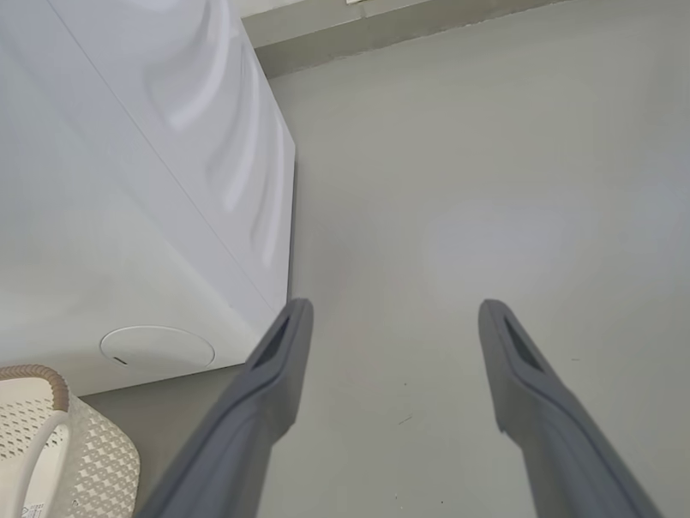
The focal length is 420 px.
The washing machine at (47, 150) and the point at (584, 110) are 24 in apart.
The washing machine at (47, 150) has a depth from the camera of 10 in.
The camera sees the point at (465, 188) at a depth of 21 in.
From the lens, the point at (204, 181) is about 15 in away.
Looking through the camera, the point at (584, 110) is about 22 in away.
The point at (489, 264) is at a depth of 18 in.
